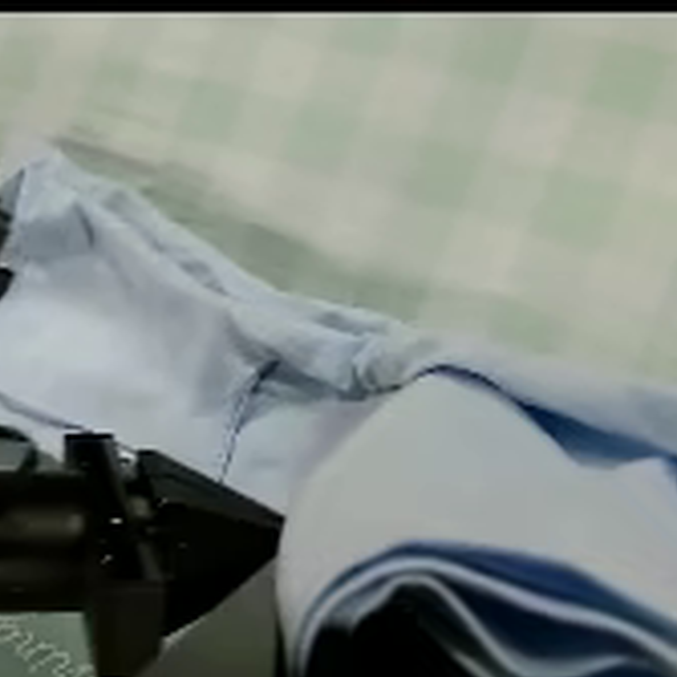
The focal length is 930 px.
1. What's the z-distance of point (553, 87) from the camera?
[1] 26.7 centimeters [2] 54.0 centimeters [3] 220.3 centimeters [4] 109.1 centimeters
2
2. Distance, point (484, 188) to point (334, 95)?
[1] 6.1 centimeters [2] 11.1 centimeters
2
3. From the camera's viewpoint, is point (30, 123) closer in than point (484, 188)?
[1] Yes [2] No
2
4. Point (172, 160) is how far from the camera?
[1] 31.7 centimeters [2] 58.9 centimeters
2
